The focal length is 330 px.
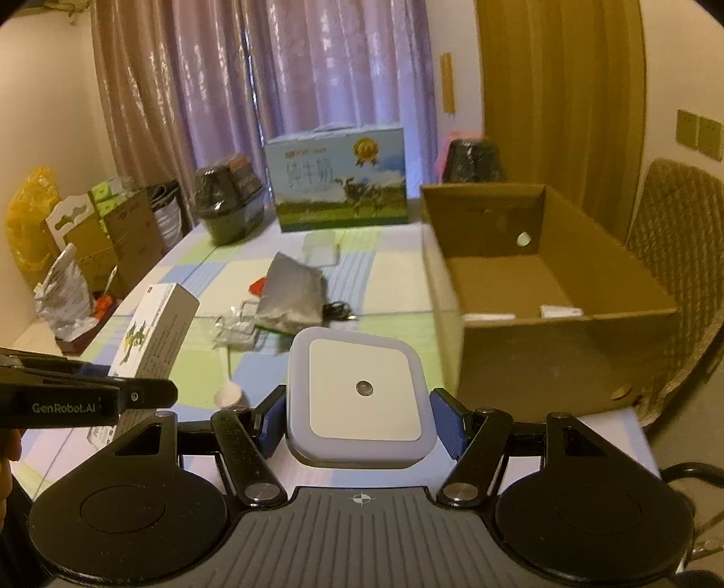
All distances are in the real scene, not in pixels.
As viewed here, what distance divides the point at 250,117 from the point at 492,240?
1.363 meters

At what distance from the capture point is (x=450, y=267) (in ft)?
1.717

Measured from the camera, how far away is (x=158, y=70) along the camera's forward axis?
116.7 cm

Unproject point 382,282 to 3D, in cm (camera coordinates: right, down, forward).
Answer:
(3.3, -4.9, 51.6)

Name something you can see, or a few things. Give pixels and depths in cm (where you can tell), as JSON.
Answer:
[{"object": "square white night light", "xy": [360, 396], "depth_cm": 12.0}, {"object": "big brown cardboard box", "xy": [557, 317]}]

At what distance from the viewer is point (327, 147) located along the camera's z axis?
582 mm

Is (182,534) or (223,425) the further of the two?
(223,425)

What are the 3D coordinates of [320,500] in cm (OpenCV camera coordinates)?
(-0.8, 3.5, 5.6)

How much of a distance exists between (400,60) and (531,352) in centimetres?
146.2

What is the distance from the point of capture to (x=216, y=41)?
43.54 inches

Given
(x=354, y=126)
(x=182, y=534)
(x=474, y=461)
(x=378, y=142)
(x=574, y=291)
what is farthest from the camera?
(x=354, y=126)

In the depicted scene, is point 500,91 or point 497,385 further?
point 500,91

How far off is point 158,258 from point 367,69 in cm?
127.7

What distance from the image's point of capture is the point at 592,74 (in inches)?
20.76

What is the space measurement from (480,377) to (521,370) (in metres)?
0.034

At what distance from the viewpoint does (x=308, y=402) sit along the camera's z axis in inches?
4.46

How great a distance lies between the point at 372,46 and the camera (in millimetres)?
1150

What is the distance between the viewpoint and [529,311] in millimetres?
420
